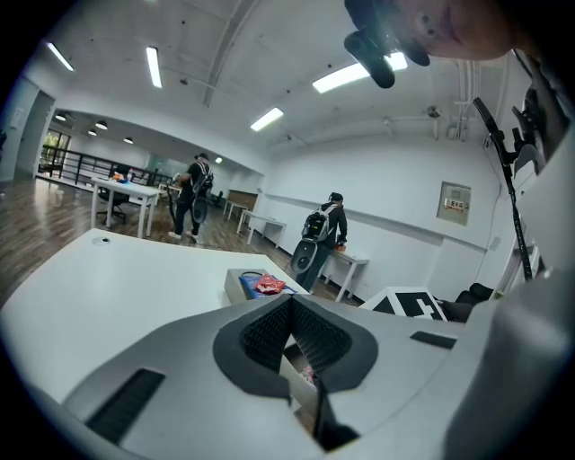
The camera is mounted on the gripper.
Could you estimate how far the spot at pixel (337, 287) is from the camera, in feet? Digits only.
7.6

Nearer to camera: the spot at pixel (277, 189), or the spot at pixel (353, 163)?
spot at pixel (353, 163)

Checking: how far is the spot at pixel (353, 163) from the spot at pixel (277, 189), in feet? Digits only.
7.8

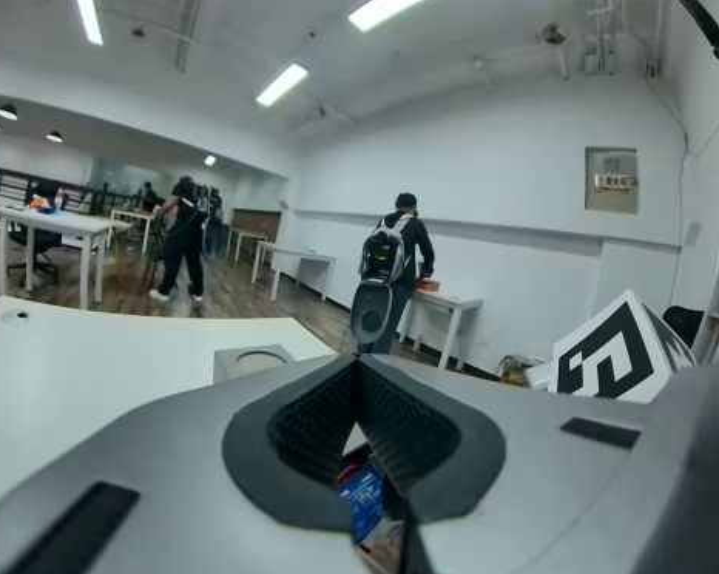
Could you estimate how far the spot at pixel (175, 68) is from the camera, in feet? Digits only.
6.9

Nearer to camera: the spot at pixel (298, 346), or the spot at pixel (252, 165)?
spot at pixel (298, 346)

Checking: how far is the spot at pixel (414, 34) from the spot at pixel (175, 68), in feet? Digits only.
12.3

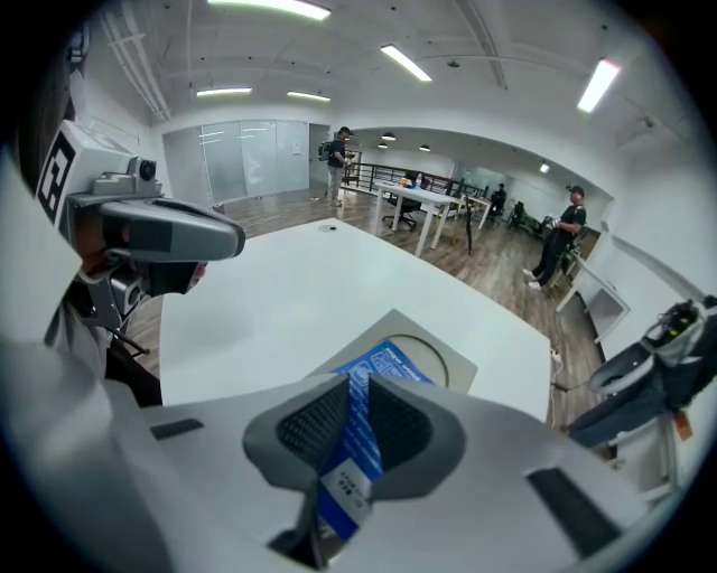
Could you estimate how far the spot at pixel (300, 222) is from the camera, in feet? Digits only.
8.9

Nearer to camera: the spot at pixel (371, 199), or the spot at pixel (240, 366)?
spot at pixel (240, 366)

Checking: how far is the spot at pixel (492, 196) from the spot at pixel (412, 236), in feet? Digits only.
13.5

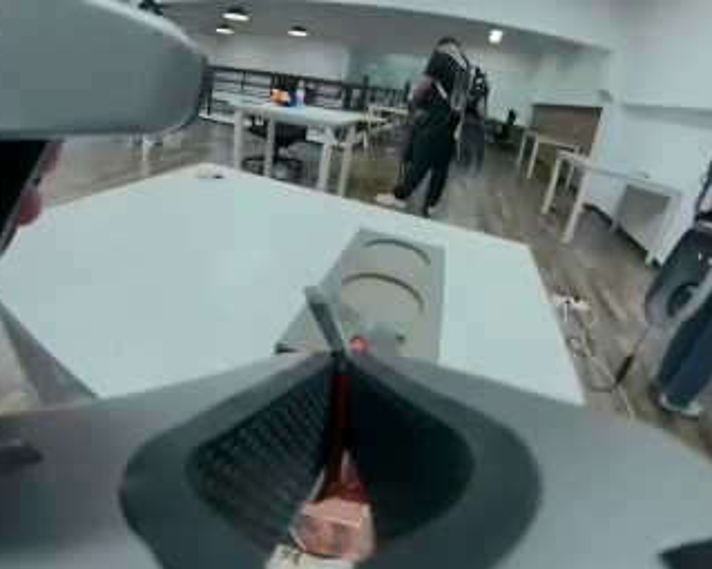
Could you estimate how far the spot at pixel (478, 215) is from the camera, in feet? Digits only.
9.8

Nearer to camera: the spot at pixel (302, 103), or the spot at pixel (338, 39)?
spot at pixel (302, 103)

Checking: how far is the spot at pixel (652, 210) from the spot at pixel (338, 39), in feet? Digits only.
15.9

